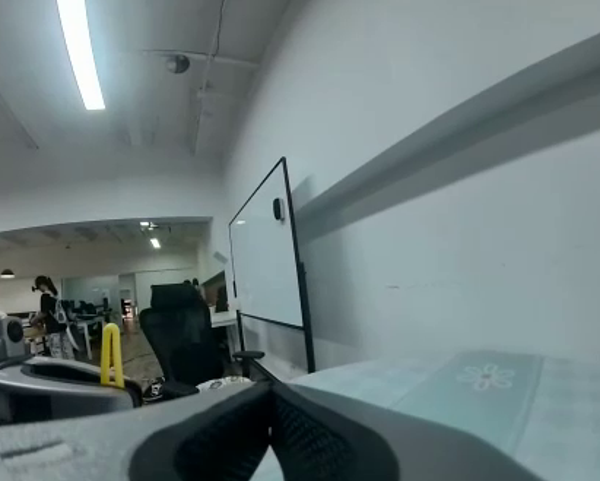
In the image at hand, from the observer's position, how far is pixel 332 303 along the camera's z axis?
4.352 feet

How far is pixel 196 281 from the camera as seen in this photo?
4.644m

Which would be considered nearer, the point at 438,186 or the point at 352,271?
the point at 438,186

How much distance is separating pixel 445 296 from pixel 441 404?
0.450m

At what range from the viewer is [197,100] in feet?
7.479

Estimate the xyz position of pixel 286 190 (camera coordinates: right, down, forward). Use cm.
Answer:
(-6.7, -26.4, 116.6)

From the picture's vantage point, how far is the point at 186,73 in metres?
1.937

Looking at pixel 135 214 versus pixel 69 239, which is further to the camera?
pixel 69 239

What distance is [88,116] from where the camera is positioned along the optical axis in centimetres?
194.2

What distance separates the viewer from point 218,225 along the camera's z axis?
3.063 m

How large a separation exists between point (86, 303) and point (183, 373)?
4.542 metres

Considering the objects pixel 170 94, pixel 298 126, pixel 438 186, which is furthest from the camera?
pixel 170 94

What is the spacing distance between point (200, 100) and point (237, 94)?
0.415 m

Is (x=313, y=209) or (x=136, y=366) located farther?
(x=136, y=366)

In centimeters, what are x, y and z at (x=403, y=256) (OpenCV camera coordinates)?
(44.6, 6.1, 91.6)

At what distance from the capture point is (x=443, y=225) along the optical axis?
2.523 feet

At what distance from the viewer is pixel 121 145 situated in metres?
2.582

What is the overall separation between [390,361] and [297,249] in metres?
0.660

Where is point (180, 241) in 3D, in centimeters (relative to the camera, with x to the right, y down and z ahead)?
(-272.1, -2.1, 458.3)

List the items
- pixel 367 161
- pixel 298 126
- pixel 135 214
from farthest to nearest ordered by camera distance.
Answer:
pixel 135 214
pixel 298 126
pixel 367 161

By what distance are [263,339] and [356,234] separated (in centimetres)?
179.8

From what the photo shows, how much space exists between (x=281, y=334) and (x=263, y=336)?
504 millimetres

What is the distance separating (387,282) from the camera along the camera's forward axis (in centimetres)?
98.3
